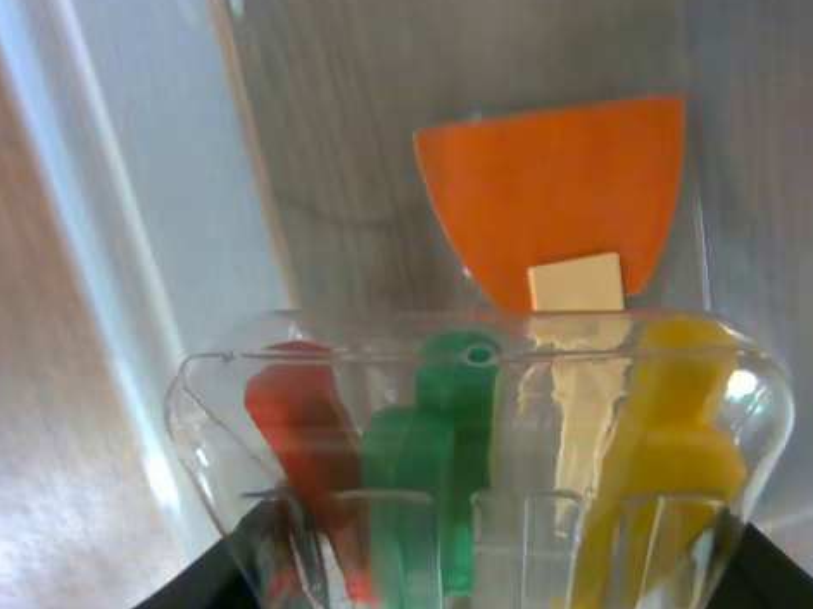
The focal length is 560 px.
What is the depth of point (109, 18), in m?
0.184
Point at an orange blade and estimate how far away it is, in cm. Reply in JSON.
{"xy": [553, 182], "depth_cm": 20.5}
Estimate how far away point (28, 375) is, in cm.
20.2
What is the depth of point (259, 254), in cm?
20.5
